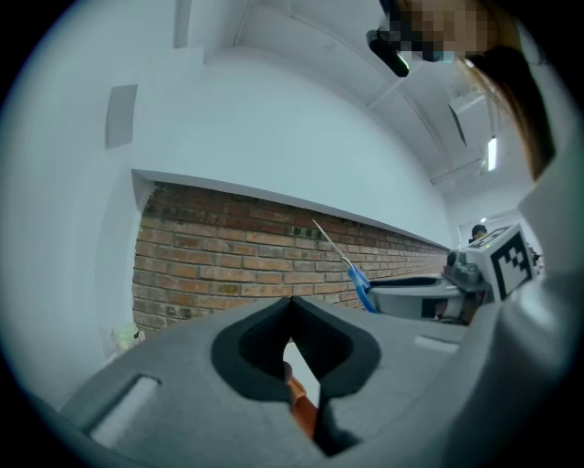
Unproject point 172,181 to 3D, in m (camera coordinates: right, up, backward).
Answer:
(-0.479, 0.200, -0.429)

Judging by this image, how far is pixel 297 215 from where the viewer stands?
2.392ft

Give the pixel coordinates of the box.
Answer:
(299, 411)

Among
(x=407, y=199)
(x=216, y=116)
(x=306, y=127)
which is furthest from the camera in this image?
(x=407, y=199)

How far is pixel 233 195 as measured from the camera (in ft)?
1.987

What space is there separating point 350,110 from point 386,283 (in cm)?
164.0

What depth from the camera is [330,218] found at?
82.0 centimetres

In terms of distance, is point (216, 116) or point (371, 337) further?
point (216, 116)

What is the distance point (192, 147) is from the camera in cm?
41.5

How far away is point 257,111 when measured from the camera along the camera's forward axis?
57.1 cm

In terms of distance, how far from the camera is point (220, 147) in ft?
1.521

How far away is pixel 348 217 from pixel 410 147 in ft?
8.681

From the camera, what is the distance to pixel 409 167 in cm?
145.5

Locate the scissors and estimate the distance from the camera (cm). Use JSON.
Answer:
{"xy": [358, 280], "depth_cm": 14.5}

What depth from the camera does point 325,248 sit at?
762 mm

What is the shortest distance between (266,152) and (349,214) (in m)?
0.528

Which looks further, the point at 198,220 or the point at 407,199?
the point at 407,199

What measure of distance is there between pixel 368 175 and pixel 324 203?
516 millimetres

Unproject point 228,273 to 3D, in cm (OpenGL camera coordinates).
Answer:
(-26.6, -17.8, -53.5)
